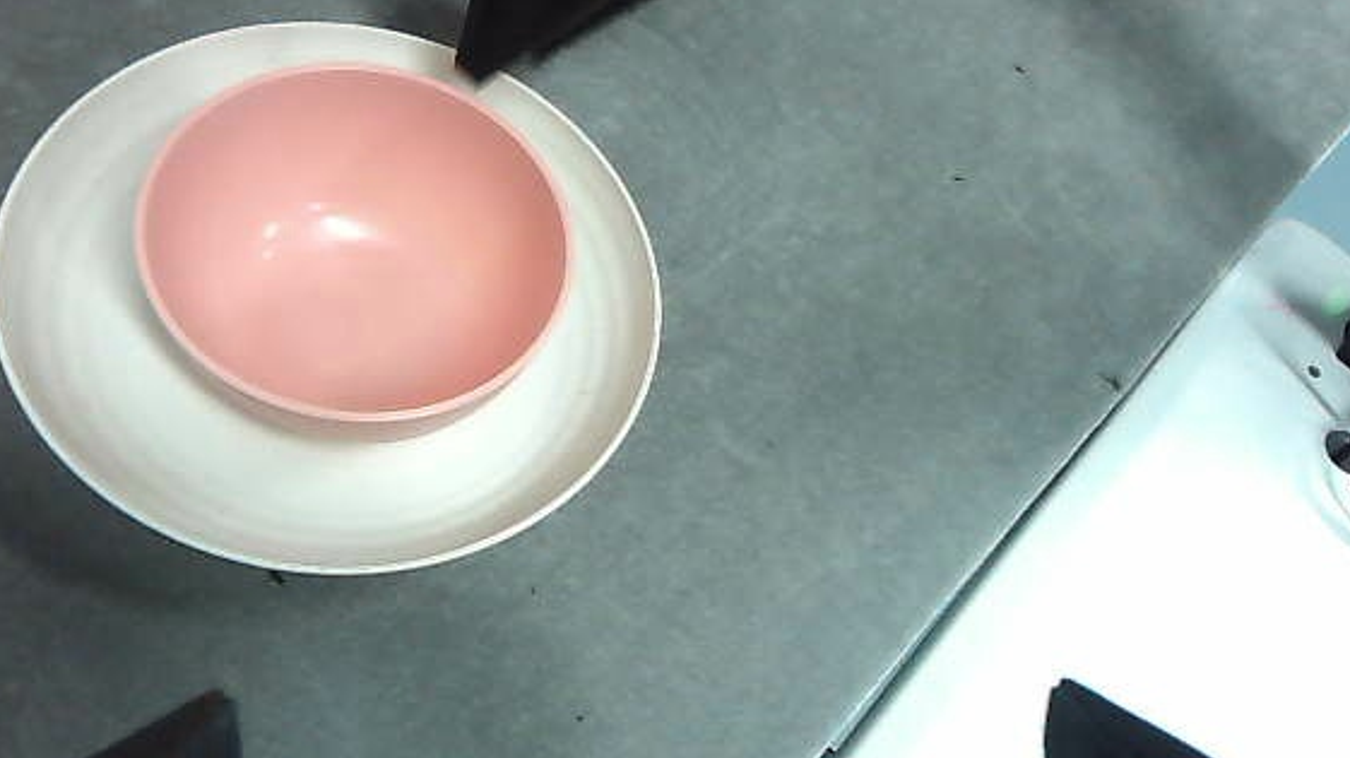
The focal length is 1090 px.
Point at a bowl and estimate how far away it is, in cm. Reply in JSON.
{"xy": [352, 234], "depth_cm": 37.3}
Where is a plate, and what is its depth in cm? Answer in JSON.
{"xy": [261, 487], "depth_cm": 32.6}
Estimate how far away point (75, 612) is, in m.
0.307
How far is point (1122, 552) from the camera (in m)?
0.402
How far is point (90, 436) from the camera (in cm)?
31.3
